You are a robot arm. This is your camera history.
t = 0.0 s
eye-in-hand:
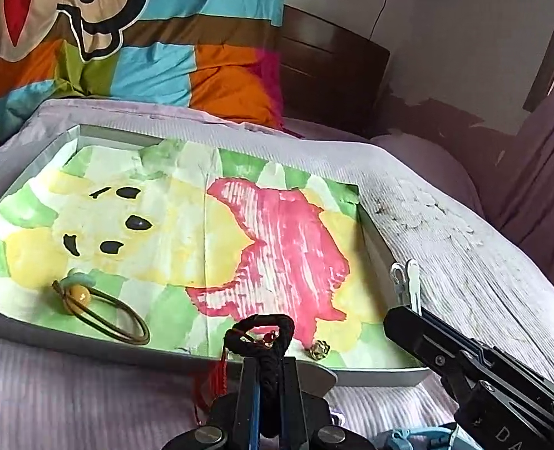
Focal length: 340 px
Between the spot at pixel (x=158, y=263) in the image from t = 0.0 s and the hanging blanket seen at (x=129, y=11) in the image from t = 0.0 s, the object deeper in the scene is the hanging blanket seen at (x=129, y=11) in the image from t = 0.0 s.
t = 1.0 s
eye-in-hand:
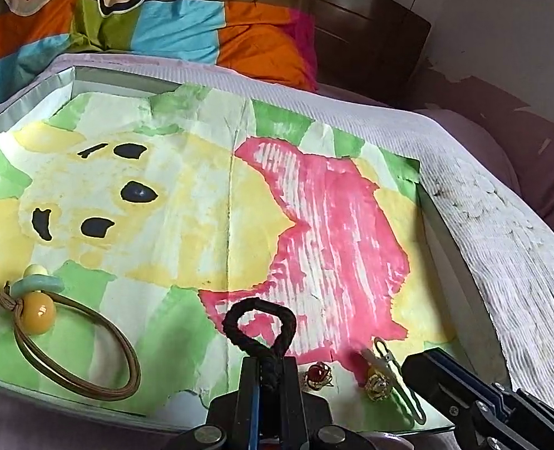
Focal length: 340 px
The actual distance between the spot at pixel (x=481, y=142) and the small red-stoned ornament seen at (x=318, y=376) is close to 1169 mm.
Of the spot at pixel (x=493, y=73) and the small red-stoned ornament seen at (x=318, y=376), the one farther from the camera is the spot at pixel (x=493, y=73).
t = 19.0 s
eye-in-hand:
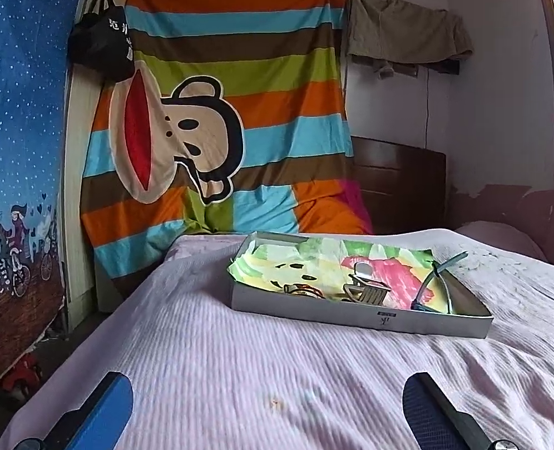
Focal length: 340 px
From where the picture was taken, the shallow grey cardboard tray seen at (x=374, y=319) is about 370 mm away.
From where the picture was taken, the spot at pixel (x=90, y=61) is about 1049 mm away.
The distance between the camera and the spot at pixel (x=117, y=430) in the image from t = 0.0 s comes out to 135 mm.
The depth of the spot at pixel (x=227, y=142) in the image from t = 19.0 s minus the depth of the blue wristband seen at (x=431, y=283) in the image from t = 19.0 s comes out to 1071 mm.
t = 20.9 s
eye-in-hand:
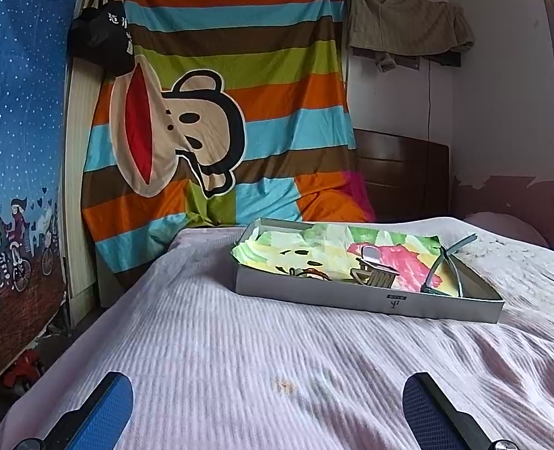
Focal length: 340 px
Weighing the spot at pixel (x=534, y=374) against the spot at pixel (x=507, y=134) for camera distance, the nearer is the spot at pixel (x=534, y=374).
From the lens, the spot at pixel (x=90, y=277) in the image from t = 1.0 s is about 144 mm away.
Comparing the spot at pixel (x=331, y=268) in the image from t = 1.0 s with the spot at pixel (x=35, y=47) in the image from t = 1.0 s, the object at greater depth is the spot at pixel (x=35, y=47) in the image from t = 1.0 s.
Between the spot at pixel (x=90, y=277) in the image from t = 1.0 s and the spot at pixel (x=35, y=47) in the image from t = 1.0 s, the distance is 1003 mm.
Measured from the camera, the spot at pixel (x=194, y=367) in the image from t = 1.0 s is 134 mm away.
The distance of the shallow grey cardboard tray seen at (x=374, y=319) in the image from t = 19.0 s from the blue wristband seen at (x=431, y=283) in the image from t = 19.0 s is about 231 mm.
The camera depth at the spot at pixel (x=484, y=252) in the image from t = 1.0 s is 303 mm.
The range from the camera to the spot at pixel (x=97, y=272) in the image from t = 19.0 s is 1365 mm.
